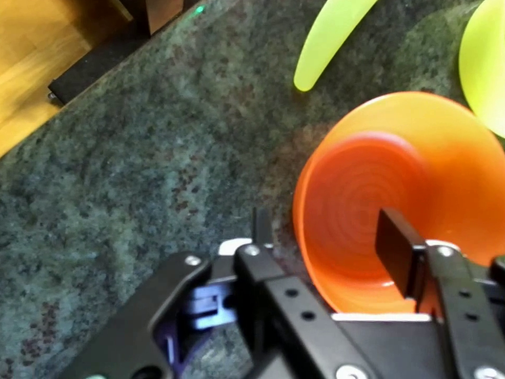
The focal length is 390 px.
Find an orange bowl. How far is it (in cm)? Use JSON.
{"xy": [408, 157], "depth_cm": 22.7}
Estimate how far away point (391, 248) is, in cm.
15.4
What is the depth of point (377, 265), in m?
0.231
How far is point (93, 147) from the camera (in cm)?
20.0
